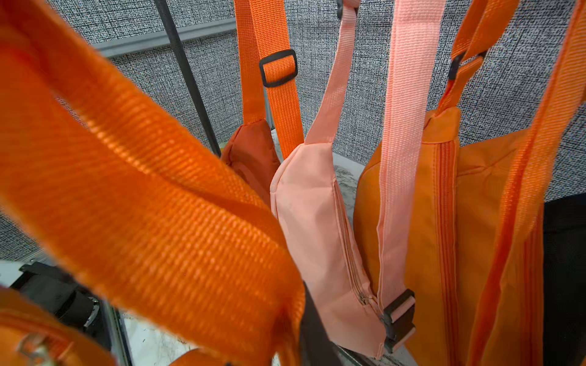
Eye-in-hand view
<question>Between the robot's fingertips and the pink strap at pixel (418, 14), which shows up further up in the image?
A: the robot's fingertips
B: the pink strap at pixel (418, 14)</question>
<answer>B</answer>
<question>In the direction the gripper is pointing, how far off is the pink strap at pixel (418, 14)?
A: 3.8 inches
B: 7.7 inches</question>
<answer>A</answer>
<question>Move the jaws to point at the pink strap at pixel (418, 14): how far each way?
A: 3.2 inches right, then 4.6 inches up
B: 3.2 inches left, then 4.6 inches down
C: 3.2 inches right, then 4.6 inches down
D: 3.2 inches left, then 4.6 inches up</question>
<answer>A</answer>
